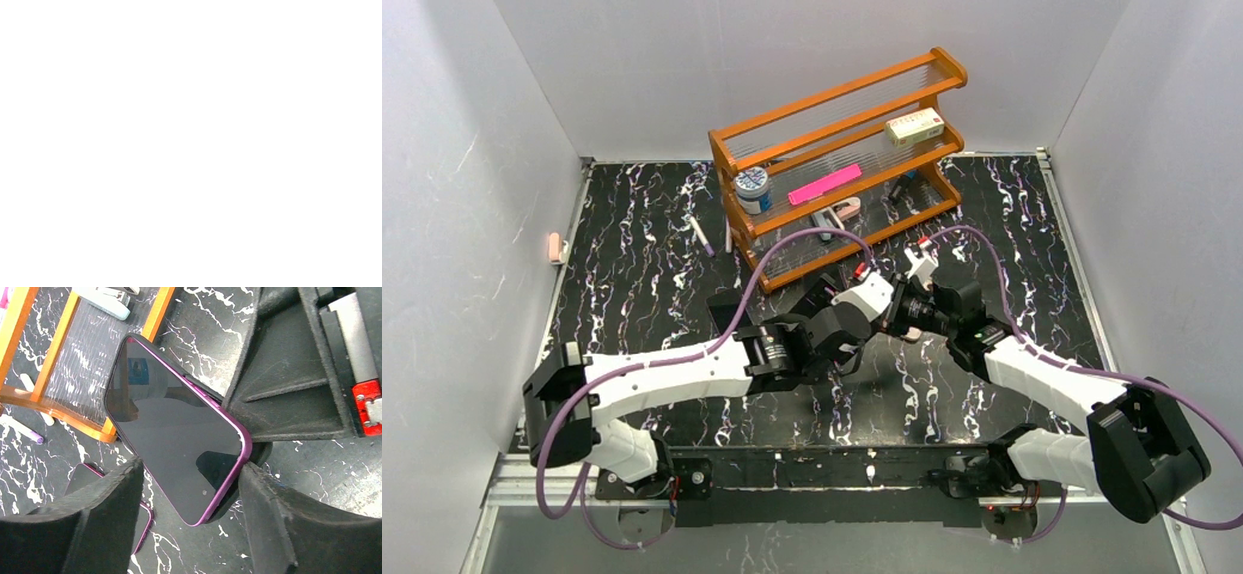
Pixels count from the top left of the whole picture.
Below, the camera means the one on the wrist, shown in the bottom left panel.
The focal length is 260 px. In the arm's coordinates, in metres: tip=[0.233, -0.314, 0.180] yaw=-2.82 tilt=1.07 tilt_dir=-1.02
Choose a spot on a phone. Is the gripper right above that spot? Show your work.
Phone: at (175, 437)
Spot straight below the gripper: (190, 463)
Error right in the image ≈ -0.011 m
Error up in the image ≈ 0.016 m
Image right, in the arm's axes = (cos(yaw), sin(yaw)) = (cos(-2.82), sin(-2.82)) = (-0.949, -0.316)
Image up, in the arm's axes = (-sin(yaw), cos(yaw)) = (0.316, -0.949)
Move = error right · image right + error up · image up = -0.011 · (-0.949, -0.316) + 0.016 · (0.316, -0.949) = (0.015, -0.012) m
Goal = tip + move = (0.233, -0.314) + (0.015, -0.012) = (0.248, -0.326) m
Distance to move = √(0.015² + (-0.012)²) = 0.019 m
Lined up (within 0.02 m)? 0.019 < 0.02, so yes
